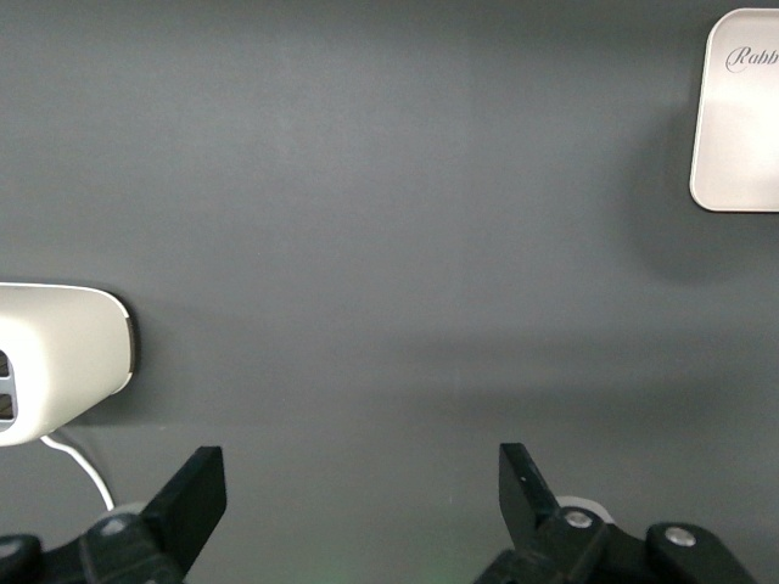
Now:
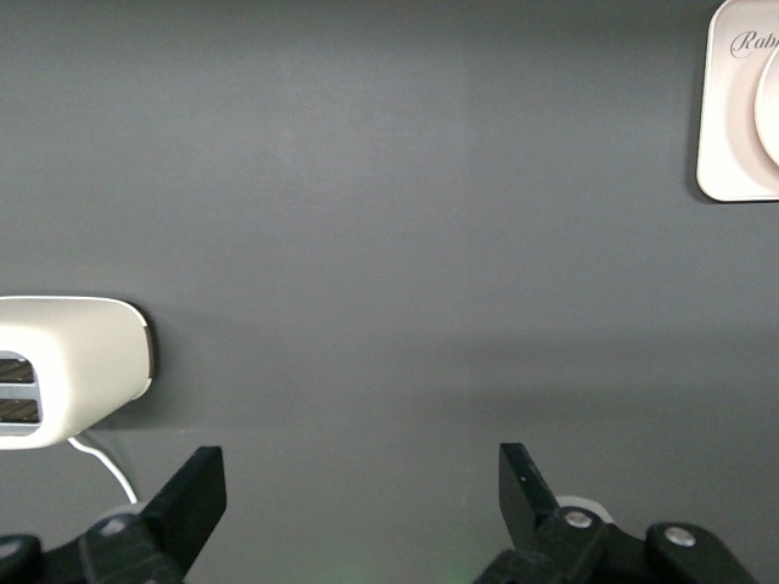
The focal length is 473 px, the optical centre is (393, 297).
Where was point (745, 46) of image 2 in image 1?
[740, 61]
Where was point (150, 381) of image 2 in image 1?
[130, 375]
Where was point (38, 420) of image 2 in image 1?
[12, 415]
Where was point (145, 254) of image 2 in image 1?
[129, 242]
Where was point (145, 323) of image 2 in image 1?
[127, 314]
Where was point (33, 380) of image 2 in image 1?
[8, 373]
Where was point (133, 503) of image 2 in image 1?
[111, 502]
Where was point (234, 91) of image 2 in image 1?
[230, 76]
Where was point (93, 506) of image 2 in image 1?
[62, 506]
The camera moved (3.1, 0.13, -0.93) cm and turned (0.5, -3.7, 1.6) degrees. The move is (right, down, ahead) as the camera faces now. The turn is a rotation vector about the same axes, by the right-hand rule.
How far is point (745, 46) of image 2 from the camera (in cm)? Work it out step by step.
Same point in image 1: (740, 61)
Lens distortion: small
Corrected for the turn = (740, 61) rotated by (-0.5, 3.7, -1.6) degrees = (780, 44)
Shift in x = 780 - 745 = 35 px
Pixels from centre = 780 - 393 = 387 px
Depth = (focal length · move right - pixels from centre · move ahead) / shift = (473 · 3.1 - 387 · (-0.93)) / 35 = (1466.3 - (-359.91)) / 35 = 1826.21 / 35 = 52.2 cm
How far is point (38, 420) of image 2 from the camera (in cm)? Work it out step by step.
Same point in image 1: (12, 415)
Lens distortion: small
Corrected for the turn = (12, 415) rotated by (-0.5, 3.7, -1.6) degrees = (62, 423)
Shift in x = 62 - 38 = 24 px
Pixels from centre = 62 - 393 = -331 px
Depth = (focal length · move right - pixels from centre · move ahead) / shift = (473 · 3.1 - (-331) · (-0.93)) / 24 = (1466.3 - 307.83) / 24 = 1158.47 / 24 = 48.3 cm
